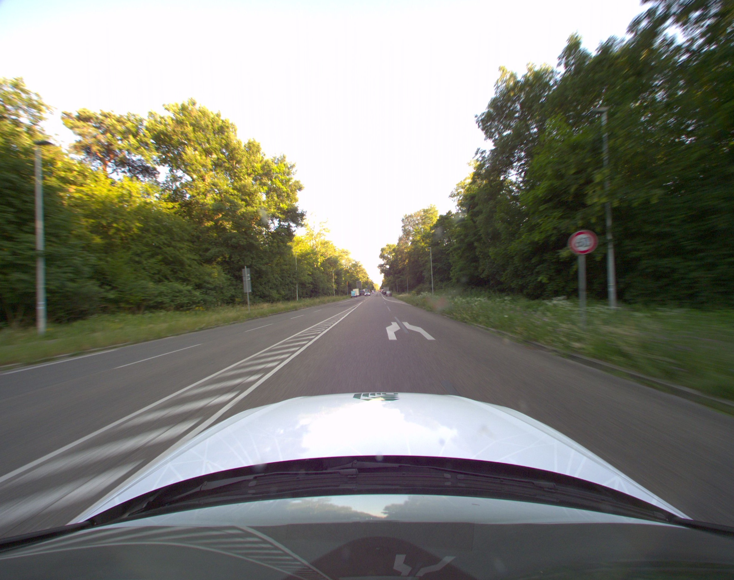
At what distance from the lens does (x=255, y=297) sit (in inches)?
1323

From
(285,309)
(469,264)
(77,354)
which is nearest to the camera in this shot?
(77,354)

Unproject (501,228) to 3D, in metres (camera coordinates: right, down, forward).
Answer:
(8.83, -4.00, 18.69)

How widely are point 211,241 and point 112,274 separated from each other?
10423 mm

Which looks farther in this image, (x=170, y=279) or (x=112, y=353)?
(x=170, y=279)

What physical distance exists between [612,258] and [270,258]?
3176 cm

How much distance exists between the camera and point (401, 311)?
73.2ft

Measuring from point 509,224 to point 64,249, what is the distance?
25705 mm

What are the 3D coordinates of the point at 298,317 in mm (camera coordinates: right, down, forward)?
(-5389, 2105, 20088)

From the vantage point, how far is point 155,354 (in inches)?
336

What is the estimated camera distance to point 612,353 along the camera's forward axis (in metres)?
5.62

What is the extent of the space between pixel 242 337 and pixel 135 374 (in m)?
4.97

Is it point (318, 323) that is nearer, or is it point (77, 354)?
point (77, 354)

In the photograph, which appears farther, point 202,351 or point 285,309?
point 285,309

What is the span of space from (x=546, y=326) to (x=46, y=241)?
20584 millimetres

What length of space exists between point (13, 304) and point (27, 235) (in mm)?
4028

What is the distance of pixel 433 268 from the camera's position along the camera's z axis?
5003cm

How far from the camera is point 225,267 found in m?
29.4

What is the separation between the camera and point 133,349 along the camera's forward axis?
10032 millimetres

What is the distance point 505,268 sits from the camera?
21.3 meters

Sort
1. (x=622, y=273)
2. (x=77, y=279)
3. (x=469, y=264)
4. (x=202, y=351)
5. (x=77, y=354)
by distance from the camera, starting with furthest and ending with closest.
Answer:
(x=469, y=264)
(x=77, y=279)
(x=622, y=273)
(x=77, y=354)
(x=202, y=351)

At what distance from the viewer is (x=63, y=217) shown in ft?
49.8

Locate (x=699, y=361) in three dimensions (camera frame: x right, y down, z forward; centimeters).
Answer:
(488, 107, 409)
